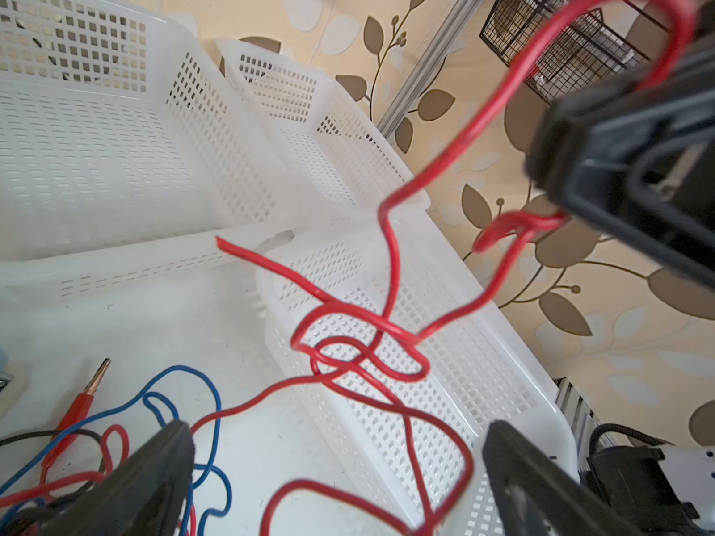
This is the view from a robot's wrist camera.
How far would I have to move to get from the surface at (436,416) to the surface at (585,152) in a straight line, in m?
I get 0.397 m.
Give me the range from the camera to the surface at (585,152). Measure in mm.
58 mm.
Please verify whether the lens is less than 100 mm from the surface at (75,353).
No.
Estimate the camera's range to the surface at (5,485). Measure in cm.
Somewhere near 17.2 cm.
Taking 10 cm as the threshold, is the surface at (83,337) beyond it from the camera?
Yes.
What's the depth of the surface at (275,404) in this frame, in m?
Estimated at 0.293 m.
